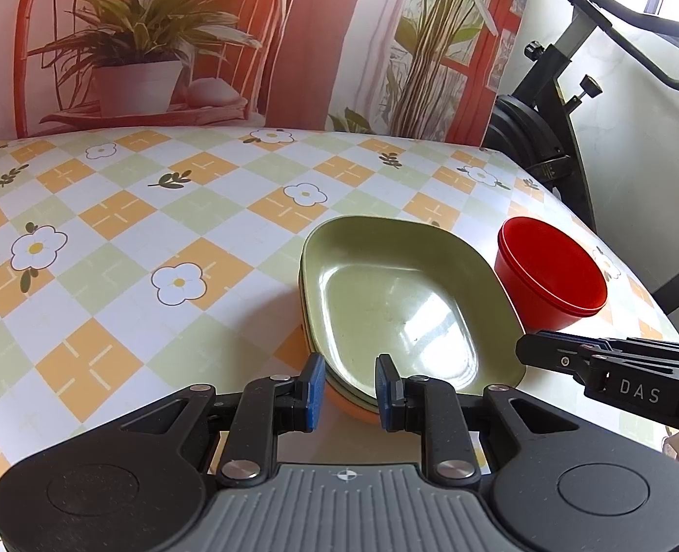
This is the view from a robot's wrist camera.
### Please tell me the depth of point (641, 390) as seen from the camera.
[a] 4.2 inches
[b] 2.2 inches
a

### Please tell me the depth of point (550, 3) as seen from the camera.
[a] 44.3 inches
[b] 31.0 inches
b

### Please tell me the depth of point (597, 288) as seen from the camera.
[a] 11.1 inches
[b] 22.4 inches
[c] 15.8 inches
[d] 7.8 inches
a

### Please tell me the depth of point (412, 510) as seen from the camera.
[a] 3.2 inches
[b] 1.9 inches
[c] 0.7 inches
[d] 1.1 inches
b

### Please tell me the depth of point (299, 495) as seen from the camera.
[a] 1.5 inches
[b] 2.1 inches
b

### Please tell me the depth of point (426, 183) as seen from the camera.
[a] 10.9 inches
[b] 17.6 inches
b

